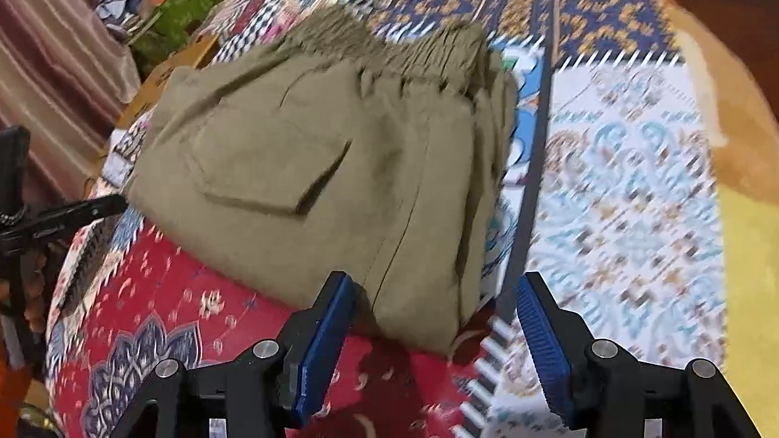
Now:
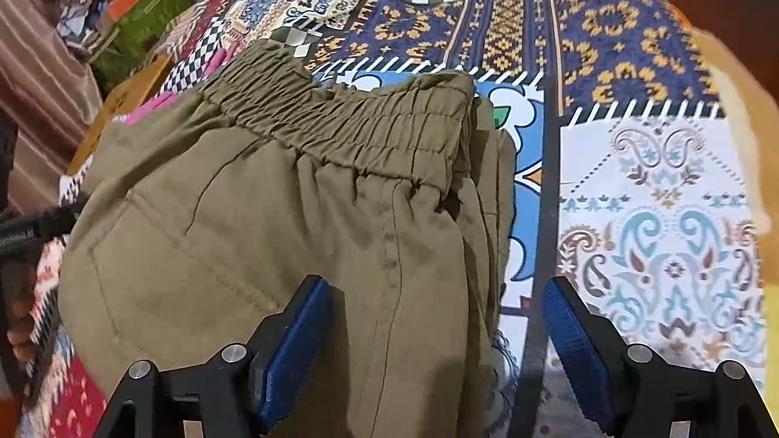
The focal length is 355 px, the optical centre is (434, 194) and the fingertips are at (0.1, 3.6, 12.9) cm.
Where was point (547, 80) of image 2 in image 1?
[547, 41]
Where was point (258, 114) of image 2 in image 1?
[331, 48]
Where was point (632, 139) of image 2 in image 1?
[607, 76]
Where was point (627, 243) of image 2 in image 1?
[599, 142]
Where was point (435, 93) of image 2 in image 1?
[459, 33]
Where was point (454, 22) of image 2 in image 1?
[478, 3]
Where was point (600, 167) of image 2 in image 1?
[581, 94]
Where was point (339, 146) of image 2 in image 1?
[392, 65]
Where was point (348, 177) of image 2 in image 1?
[398, 82]
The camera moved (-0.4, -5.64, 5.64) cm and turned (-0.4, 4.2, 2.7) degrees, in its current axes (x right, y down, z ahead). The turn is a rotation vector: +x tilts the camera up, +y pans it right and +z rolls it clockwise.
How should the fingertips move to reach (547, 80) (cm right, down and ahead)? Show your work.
In image 1: (547, 41)
Lens distortion: too large to triangulate
Estimated depth: about 19.7 cm
Right of the camera: about 6.7 cm
Down from the camera: about -6.8 cm
From the fingertips = (right, down, depth) - fingertips = (6.7, -6.8, 19.7) - (0.1, 3.6, 12.9) = (6.6, -10.4, 6.8) cm
Is that point where the fingertips would close? no
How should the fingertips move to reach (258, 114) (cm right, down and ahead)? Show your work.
In image 1: (331, 48)
Lens distortion: too large to triangulate
Estimated depth: about 15.5 cm
Right of the camera: about -8.6 cm
Down from the camera: about -3.9 cm
From the fingertips = (right, down, depth) - fingertips = (-8.6, -3.9, 15.5) - (0.1, 3.6, 12.9) = (-8.7, -7.5, 2.6) cm
Is that point where the fingertips would close? no
